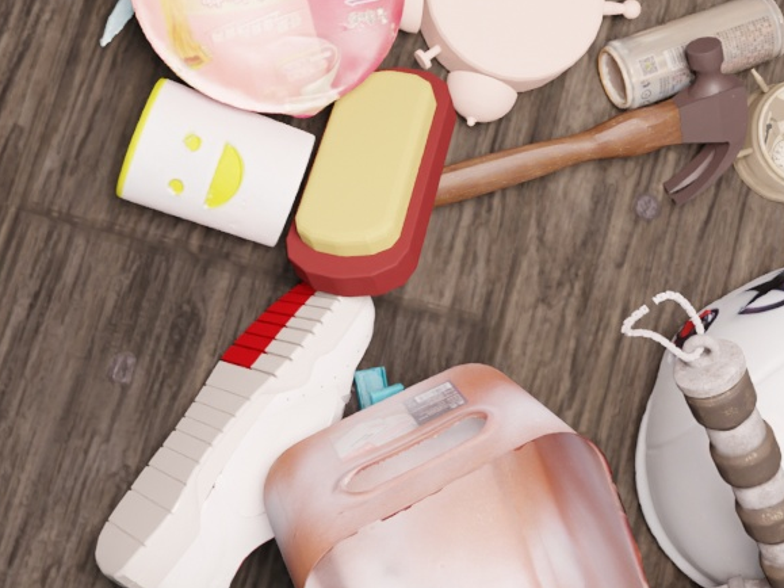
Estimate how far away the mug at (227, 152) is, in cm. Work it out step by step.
Edge pixels: (132, 134), (297, 197)
True size ≈ 11.6 cm
Size in the image = √((297 − 132)² + (197 − 134)²) = 177 px
Focal length ≈ 1240 px
Depth = focal length × true size / size in the image = 1240 × 11.6 / 177 = 81.3 cm
